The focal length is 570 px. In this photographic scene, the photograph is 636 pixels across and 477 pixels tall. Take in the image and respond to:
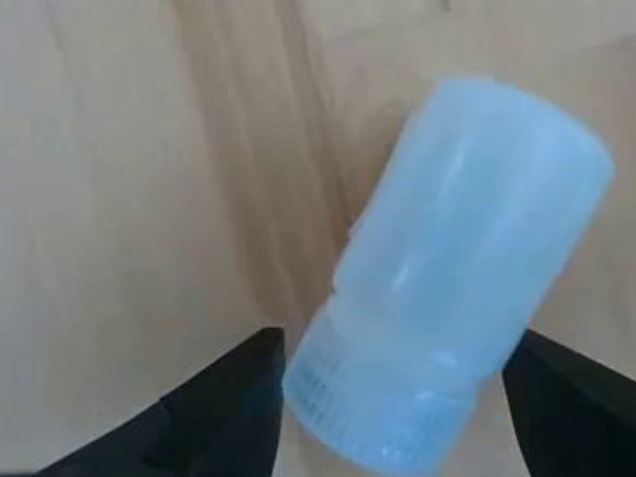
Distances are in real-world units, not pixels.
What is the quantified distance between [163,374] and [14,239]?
40mm

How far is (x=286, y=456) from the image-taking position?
0.397ft

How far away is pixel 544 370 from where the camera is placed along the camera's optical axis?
90mm

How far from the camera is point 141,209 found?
0.116 m

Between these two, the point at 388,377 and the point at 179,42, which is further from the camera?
the point at 179,42

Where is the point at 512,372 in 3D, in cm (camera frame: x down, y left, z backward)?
(2.5, -3.7, -10.4)

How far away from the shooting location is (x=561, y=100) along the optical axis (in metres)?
0.114

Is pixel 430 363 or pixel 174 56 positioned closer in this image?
pixel 430 363

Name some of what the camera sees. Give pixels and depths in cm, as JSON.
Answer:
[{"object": "translucent whitish medicine bottle", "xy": [451, 263], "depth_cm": 9.0}]

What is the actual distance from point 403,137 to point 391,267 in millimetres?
23

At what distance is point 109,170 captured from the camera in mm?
115

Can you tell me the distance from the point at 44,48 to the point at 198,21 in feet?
0.099

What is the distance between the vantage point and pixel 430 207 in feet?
0.297

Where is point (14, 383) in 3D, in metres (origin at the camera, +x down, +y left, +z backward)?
(0.030, 0.062, -0.120)

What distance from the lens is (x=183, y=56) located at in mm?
113

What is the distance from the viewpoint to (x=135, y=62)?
11.3 centimetres
